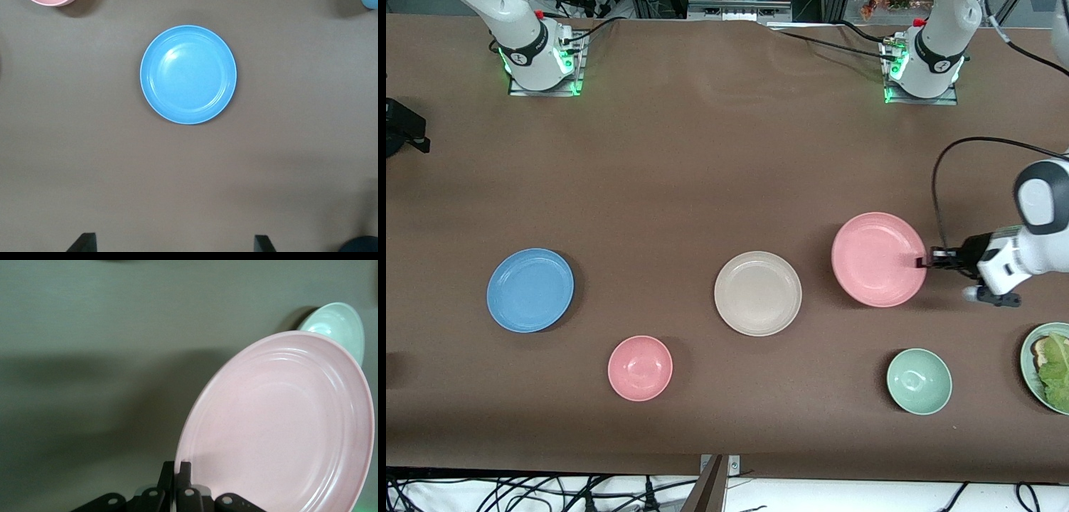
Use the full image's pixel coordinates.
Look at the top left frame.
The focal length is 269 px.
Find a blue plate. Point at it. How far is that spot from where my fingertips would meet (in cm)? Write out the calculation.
Where the fingertips would meet: pixel (177, 241), depth ~ 16.4 cm
Blue plate: pixel (188, 74), depth ~ 56.3 cm
Forward = object depth - fingertip depth = 56.3 - 16.4 = 39.9 cm
Right of the fingertips ~ -0.4 cm
Down from the fingertips ~ -20.5 cm
Total distance = sqrt(forward**2 + right**2 + down**2) = sqrt(39.9**2 + (-0.4)**2 + (-20.5)**2) = 44.9 cm
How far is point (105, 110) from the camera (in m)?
0.593
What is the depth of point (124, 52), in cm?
56.5
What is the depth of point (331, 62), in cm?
55.7
